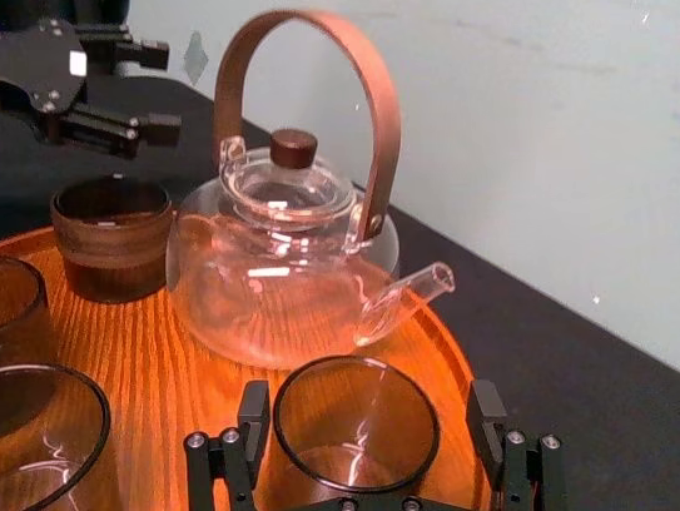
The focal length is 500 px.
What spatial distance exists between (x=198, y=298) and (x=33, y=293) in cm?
8.0

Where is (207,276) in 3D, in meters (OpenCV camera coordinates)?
(-0.073, 0.011, 0.273)

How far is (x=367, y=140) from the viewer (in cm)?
52.9

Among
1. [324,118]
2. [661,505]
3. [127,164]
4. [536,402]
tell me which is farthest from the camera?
[324,118]

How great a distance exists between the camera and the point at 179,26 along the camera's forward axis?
0.769 metres

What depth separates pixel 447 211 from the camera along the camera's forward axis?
47.4 centimetres

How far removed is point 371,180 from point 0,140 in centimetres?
46.4

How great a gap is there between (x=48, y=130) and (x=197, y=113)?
1.359 ft

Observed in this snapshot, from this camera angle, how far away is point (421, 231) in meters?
0.476

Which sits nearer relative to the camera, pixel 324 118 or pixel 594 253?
pixel 594 253

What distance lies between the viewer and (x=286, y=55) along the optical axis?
592 mm

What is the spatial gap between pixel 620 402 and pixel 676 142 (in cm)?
17.4

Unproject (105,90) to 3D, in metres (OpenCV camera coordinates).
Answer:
(-0.333, -0.234, 0.701)

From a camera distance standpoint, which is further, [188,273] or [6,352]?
[188,273]

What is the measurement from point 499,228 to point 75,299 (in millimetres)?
337

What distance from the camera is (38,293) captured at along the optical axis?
23.0cm

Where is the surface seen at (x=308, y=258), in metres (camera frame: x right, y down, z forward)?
(-0.016, 0.002, 0.262)

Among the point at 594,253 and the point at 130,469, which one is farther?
the point at 594,253

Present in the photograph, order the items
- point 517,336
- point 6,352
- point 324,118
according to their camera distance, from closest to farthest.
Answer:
point 6,352 < point 517,336 < point 324,118

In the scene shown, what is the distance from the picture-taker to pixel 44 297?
0.760ft

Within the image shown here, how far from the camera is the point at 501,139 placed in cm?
41.1

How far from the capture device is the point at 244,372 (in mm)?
285

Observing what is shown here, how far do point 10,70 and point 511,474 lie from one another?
0.318 metres
